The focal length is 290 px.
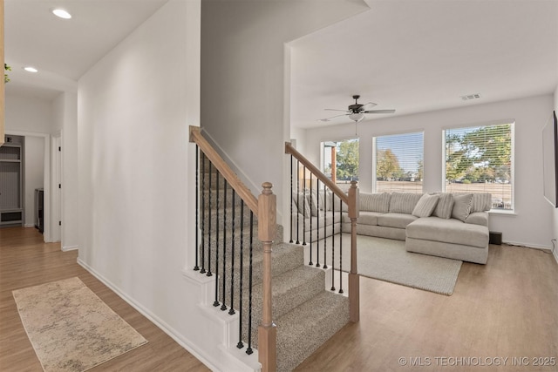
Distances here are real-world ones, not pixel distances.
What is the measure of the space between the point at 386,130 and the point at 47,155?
23.1 feet

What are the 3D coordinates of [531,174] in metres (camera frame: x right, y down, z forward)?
(4.40, -0.20, 5.05)

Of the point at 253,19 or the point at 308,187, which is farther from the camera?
the point at 308,187

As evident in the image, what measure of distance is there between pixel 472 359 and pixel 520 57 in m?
3.40

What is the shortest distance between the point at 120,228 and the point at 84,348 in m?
1.14

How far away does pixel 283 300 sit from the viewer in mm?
2146

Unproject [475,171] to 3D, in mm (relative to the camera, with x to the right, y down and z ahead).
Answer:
(3869, -292, 5691)

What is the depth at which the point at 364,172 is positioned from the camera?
7.34 metres

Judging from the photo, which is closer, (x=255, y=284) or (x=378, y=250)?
(x=255, y=284)

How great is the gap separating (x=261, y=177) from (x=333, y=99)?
297 centimetres

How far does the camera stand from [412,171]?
6.59m

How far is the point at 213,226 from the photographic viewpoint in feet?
8.89

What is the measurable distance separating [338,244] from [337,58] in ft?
10.2

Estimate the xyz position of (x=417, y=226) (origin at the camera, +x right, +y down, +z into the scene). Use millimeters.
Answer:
(2234, 662, 4676)

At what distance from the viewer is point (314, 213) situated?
5855 millimetres

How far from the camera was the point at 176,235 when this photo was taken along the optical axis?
220 cm

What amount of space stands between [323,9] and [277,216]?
200 cm

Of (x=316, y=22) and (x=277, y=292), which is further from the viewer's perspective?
(x=316, y=22)

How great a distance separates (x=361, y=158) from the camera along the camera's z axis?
24.1ft

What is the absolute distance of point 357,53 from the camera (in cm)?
334

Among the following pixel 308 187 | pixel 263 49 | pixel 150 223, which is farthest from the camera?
pixel 308 187

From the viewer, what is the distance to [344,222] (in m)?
6.31

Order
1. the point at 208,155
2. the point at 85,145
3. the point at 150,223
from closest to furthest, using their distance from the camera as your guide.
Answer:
the point at 208,155
the point at 150,223
the point at 85,145
